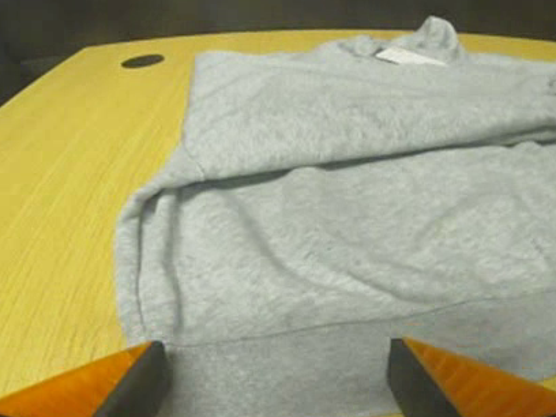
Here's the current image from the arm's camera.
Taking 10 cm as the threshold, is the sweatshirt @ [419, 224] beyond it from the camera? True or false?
true
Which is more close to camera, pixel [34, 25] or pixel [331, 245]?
pixel [331, 245]
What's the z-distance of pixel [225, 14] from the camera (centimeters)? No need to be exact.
~63 cm
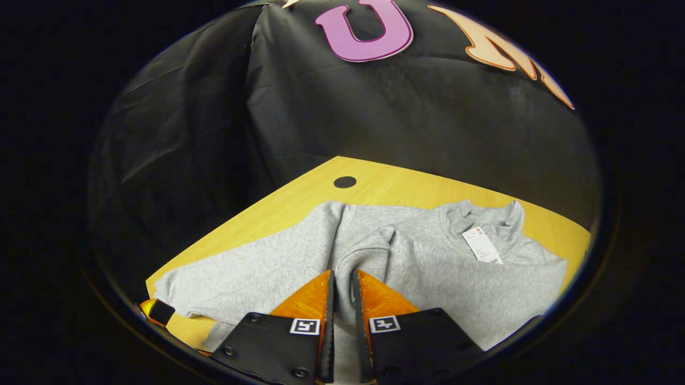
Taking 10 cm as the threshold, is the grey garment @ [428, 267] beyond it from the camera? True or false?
true
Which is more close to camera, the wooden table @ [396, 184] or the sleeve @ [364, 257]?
the sleeve
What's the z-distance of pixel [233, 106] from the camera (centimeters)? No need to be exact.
~56 cm
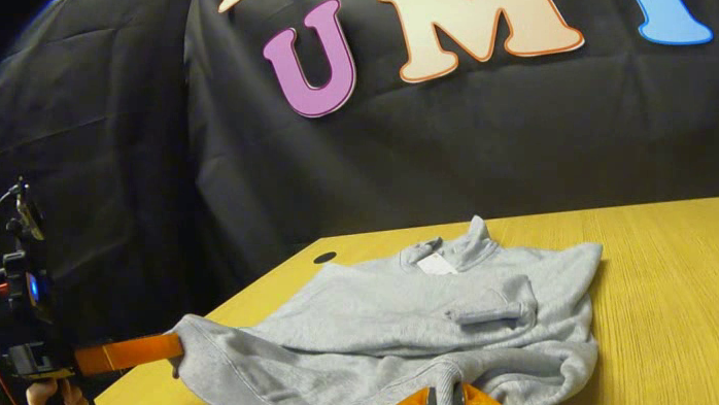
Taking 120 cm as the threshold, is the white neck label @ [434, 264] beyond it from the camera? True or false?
false
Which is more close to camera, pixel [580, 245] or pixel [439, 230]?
pixel [580, 245]
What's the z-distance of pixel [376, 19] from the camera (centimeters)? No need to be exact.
~64 cm
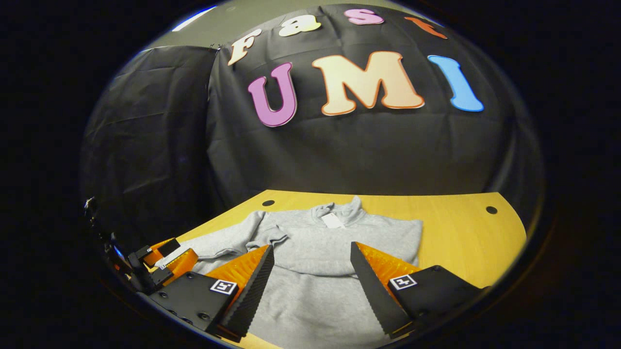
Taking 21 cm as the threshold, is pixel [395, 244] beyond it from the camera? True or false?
true
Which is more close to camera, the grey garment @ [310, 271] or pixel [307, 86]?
the grey garment @ [310, 271]
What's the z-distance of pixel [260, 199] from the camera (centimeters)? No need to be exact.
~73 cm
